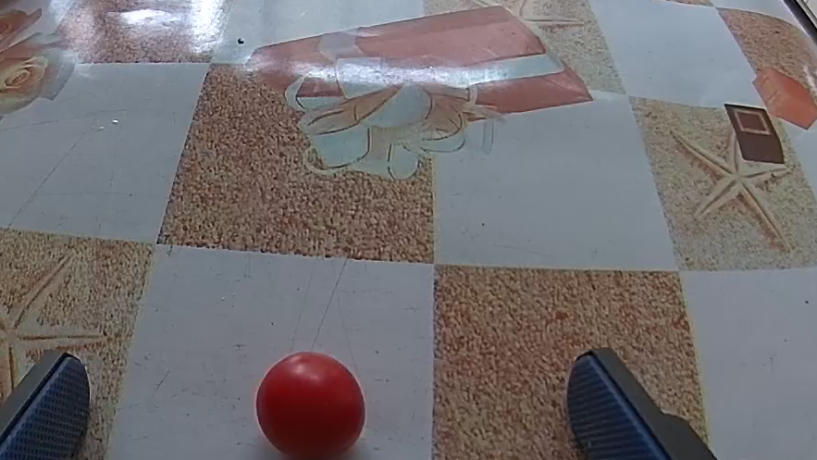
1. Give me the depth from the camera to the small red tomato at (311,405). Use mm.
95 millimetres
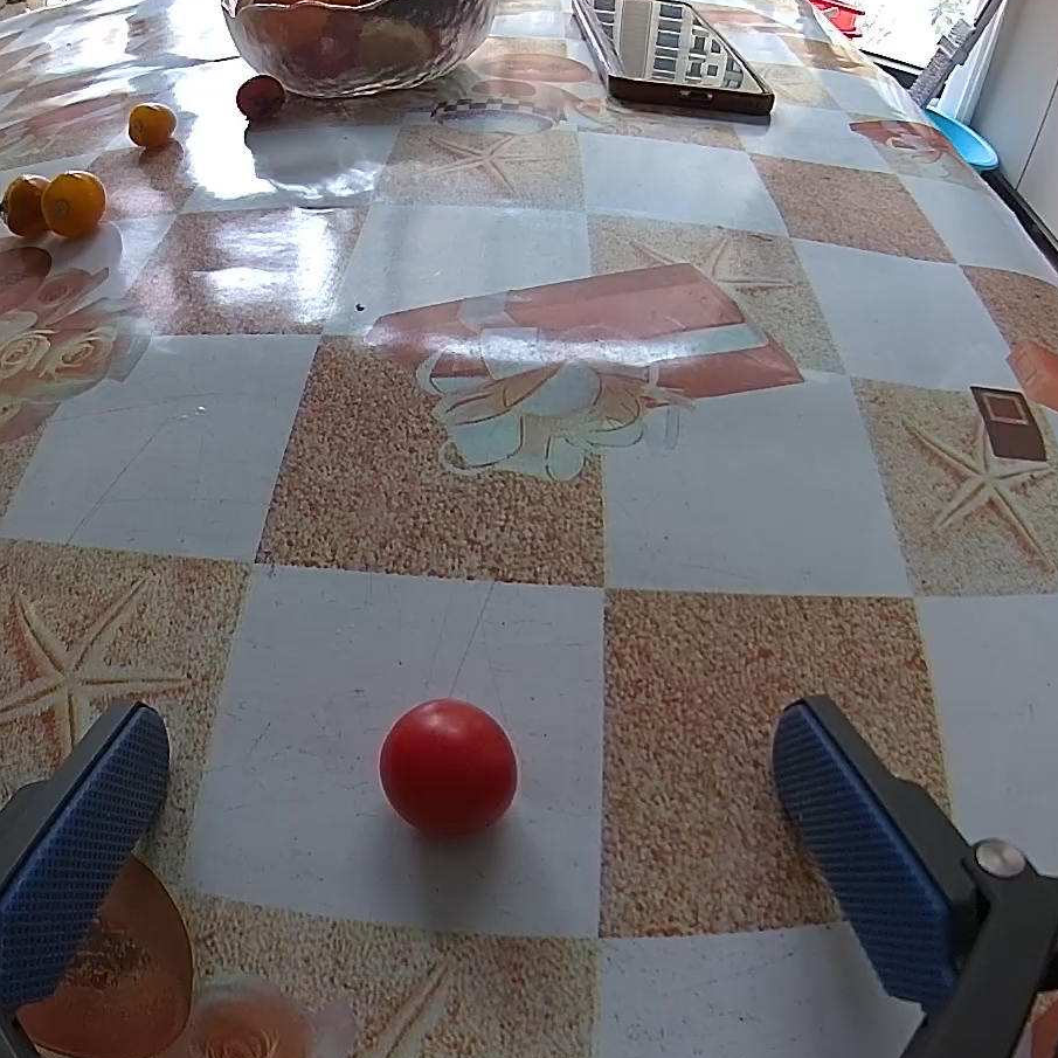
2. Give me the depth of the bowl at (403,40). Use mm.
234 millimetres
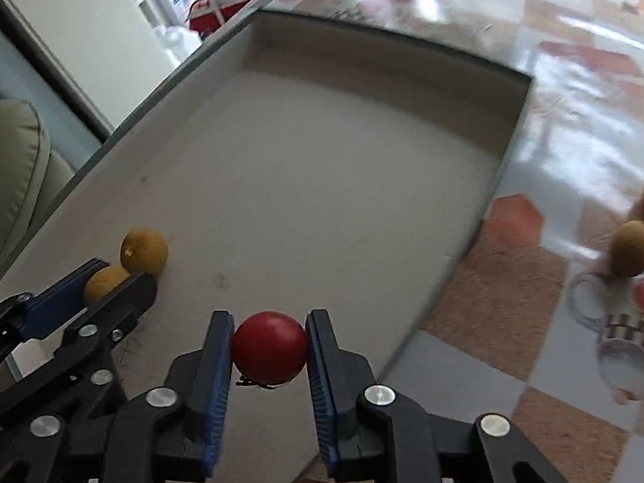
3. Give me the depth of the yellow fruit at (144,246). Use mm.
186 millimetres
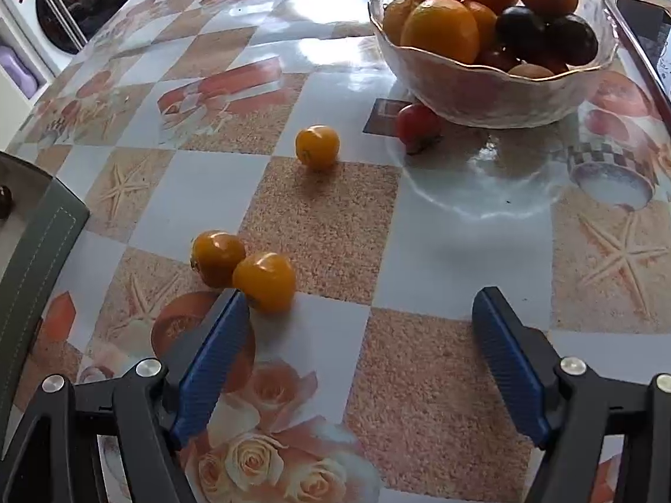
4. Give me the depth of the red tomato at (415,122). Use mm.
153 millimetres
